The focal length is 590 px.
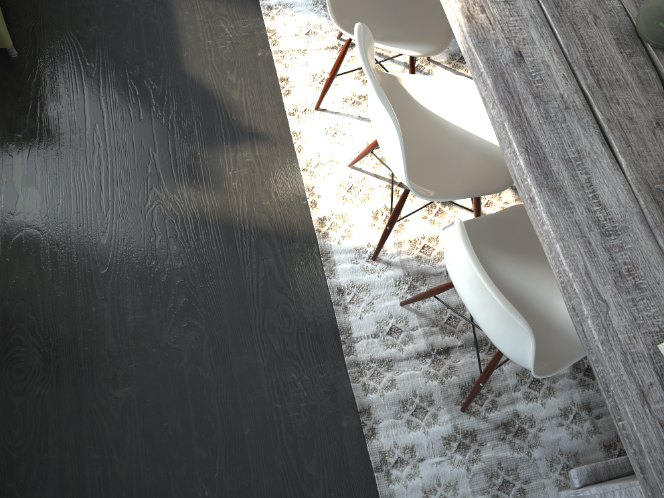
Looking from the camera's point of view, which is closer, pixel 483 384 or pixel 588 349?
pixel 588 349

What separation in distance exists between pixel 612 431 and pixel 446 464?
0.55 meters

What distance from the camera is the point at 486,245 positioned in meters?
1.65

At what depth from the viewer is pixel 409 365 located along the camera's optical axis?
1905 mm

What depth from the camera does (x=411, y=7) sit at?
6.71 feet

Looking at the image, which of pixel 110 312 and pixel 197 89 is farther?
pixel 197 89

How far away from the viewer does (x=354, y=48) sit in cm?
247

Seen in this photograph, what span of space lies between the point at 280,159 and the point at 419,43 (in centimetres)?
64

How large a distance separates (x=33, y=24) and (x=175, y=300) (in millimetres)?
1358

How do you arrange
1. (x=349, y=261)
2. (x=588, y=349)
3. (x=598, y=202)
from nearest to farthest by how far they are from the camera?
(x=588, y=349) → (x=598, y=202) → (x=349, y=261)

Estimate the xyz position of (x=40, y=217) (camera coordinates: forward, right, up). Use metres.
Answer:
(2.03, -1.00, 0.11)

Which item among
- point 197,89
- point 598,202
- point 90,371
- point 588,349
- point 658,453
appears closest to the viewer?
point 658,453

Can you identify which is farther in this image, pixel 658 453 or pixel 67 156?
pixel 67 156

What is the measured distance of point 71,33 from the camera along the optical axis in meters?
2.39

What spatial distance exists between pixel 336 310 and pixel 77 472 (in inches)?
35.5

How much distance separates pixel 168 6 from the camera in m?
2.49

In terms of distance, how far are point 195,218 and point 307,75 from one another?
0.76 metres

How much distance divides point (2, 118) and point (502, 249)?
6.03 feet

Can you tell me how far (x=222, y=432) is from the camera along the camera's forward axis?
1778mm

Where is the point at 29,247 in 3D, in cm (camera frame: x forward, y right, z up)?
(198, -101, 0)

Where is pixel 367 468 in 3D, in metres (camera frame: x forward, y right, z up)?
(1.77, 0.11, -0.65)

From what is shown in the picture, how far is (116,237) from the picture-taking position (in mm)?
2019

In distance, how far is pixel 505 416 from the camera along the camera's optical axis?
6.10ft
